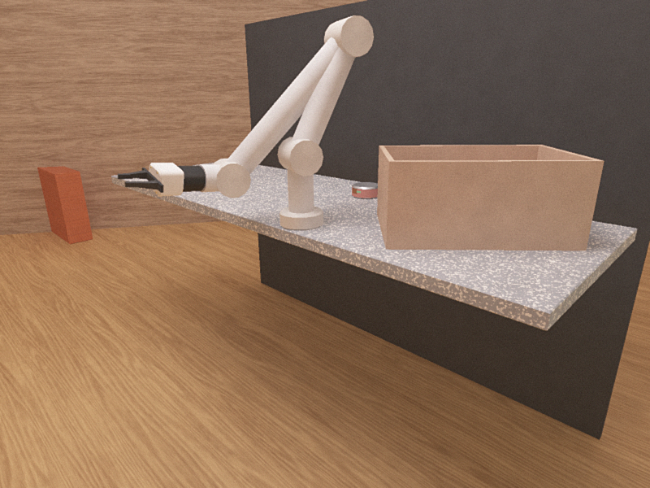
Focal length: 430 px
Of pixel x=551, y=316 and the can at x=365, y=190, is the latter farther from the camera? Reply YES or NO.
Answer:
YES
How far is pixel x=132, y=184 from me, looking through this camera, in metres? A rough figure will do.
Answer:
0.82 m
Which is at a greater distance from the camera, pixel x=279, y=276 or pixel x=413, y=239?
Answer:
Pixel x=279, y=276
